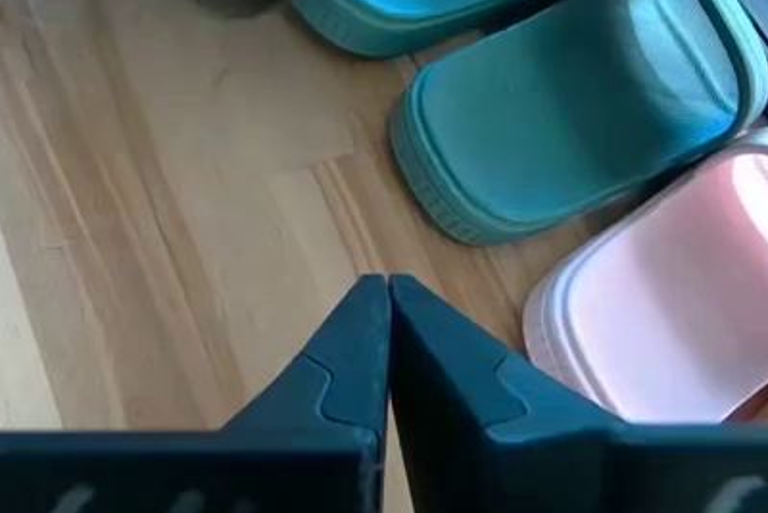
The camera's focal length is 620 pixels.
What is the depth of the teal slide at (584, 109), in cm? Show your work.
Real span ≈ 8.9 cm
Endpoints: (530, 20), (632, 189)
Span in the image = sqrt((632 - 530)^2 + (189 - 20)^2) = 197 px
Distance = focal length * real span / span in the image = 620 * 8.9 / 197 = 28.0 cm
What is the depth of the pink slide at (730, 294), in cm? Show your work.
Real span ≈ 11.7 cm
Endpoints: (730, 145), (730, 412)
Span in the image = 412 - 145 = 267 px
Distance = focal length * real span / span in the image = 620 * 11.7 / 267 = 27.2 cm
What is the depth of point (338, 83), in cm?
25.8
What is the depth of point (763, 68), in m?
0.296
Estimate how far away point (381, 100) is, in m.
0.263
